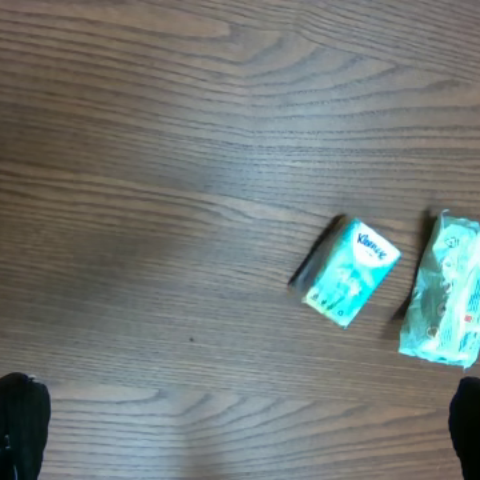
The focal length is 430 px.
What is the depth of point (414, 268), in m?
0.37
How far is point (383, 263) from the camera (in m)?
0.33
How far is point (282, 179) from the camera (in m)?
0.33
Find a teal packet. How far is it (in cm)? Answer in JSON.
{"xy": [467, 252], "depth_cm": 34.3}
